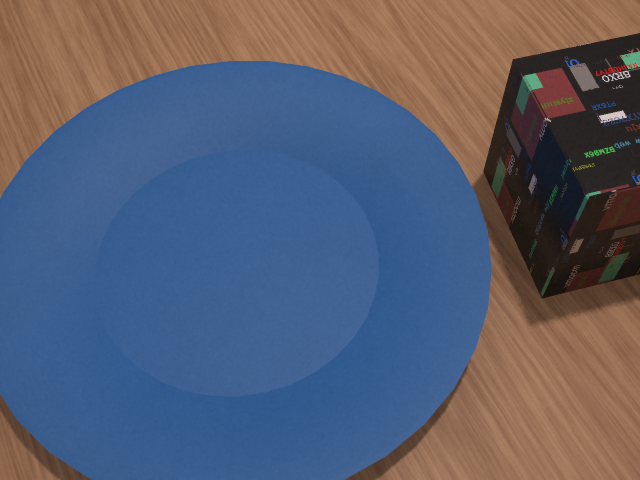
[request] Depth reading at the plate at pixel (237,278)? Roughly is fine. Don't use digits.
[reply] thirty-five centimetres
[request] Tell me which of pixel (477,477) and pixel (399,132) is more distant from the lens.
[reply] pixel (399,132)
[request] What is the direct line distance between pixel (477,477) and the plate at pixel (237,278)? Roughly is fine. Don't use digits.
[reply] thirteen centimetres
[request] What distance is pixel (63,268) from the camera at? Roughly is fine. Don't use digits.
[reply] thirty-five centimetres
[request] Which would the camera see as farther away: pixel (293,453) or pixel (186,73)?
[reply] pixel (186,73)
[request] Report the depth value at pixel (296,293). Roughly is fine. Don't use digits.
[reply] thirty-five centimetres
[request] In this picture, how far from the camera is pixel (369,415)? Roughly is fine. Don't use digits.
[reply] thirty-one centimetres
